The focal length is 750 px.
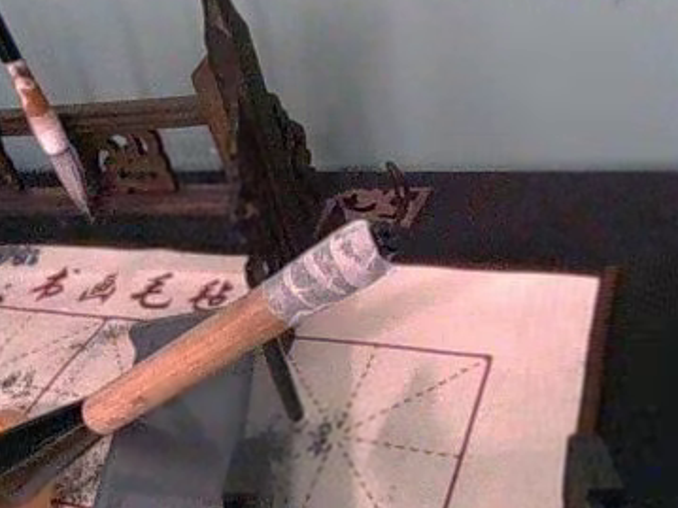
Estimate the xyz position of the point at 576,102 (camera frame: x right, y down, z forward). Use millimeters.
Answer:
(123, -78, 376)

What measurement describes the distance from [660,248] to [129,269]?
27.6 centimetres

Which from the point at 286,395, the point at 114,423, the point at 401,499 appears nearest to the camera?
the point at 114,423

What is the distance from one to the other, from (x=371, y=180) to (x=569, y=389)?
19.7 centimetres

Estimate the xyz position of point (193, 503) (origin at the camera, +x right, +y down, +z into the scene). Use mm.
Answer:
(-39, 68, 207)

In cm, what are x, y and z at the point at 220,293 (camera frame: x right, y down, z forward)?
(-5.9, 2.0, 37.9)

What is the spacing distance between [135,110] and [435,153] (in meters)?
0.17

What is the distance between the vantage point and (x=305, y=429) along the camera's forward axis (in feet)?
0.98

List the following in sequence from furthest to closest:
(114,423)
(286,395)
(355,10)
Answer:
(355,10) → (286,395) → (114,423)

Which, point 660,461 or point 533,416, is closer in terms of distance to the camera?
point 660,461

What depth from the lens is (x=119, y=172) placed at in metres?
0.36

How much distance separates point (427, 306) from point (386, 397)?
0.173 ft

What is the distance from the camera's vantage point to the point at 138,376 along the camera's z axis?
0.22m

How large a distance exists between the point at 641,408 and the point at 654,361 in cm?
2.4

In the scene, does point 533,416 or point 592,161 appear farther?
point 592,161

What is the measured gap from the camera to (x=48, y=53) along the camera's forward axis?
492 mm

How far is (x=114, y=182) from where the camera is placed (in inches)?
14.29

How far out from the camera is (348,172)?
0.46m

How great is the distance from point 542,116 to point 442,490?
21.4cm

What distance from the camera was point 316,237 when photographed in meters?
0.36

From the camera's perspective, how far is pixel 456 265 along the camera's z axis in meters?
0.35

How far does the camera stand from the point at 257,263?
322 mm

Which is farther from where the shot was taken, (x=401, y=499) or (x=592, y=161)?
(x=592, y=161)
